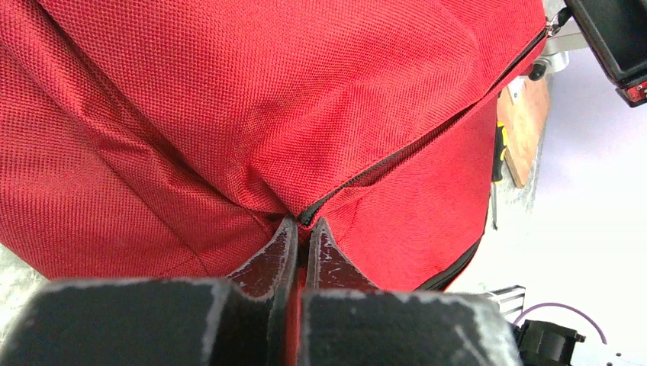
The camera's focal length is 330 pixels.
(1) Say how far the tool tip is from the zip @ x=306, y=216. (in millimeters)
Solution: roughly 13 mm
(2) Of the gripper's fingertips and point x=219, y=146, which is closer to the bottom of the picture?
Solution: the gripper's fingertips
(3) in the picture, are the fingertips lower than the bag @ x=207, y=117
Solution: yes
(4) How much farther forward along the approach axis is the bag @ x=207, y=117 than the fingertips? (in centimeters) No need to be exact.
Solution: roughly 1 cm
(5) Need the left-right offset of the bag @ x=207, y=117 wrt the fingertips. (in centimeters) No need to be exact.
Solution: left 3 cm
